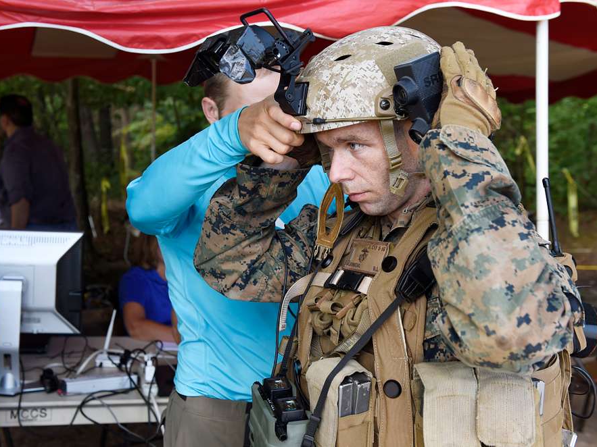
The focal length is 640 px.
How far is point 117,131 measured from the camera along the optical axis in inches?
601

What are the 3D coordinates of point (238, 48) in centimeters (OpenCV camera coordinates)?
(-13, -38, 138)

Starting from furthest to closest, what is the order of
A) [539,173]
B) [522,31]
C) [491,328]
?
[522,31]
[539,173]
[491,328]

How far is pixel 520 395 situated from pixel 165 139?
10500mm

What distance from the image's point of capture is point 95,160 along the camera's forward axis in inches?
491

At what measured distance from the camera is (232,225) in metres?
1.58

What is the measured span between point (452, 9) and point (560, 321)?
10.2ft

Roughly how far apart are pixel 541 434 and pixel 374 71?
818 mm

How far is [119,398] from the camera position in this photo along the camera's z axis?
275 cm

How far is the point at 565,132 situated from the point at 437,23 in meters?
9.62

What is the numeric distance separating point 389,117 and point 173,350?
240 centimetres

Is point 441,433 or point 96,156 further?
point 96,156

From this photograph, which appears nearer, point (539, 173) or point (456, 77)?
point (456, 77)

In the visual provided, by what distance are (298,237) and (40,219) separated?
4.56 m

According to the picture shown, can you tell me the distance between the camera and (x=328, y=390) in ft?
4.19

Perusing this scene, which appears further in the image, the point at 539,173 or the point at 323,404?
the point at 539,173

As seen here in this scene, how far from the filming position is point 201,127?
34.0 ft

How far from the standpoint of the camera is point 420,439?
124cm

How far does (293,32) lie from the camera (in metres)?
1.44

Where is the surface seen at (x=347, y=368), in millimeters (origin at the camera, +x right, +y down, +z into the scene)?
(98, 293, 1293)

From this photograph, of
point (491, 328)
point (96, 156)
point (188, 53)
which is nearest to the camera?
point (491, 328)

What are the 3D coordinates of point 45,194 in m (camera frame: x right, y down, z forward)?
(-2.23, -0.26, 5.62)

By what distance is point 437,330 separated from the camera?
1235 mm
